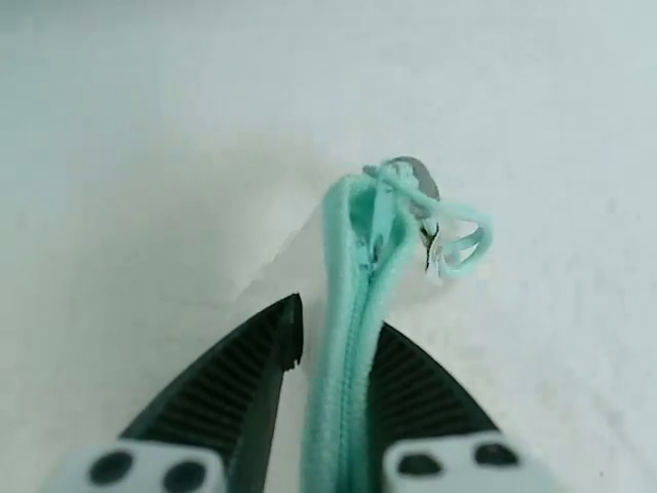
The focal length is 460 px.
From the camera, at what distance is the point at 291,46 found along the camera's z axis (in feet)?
0.967

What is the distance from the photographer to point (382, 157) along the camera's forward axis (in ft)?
0.908

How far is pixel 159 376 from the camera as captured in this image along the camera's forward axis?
279 mm

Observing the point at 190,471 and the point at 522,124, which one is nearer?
the point at 190,471

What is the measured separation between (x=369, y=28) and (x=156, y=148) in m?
0.154

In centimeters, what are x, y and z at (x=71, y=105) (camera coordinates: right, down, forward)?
(-17.9, -9.5, 31.1)

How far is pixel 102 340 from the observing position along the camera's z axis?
287mm

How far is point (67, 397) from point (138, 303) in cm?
7.2

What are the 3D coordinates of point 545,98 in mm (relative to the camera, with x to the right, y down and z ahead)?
(119, -86, 268)

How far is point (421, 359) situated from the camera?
4.30 inches

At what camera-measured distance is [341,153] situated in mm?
281

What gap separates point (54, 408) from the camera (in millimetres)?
286

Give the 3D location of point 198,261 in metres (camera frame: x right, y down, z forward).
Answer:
(-0.086, 0.009, 0.284)

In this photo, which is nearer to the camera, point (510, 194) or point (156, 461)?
point (156, 461)

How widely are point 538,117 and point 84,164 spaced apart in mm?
284

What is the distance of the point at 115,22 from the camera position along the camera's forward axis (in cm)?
31.5

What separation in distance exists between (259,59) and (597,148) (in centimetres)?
21.0

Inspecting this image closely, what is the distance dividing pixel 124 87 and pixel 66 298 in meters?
0.142

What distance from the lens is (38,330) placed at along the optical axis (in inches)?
11.56

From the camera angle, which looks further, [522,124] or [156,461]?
[522,124]

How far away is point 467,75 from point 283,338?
0.723 feet
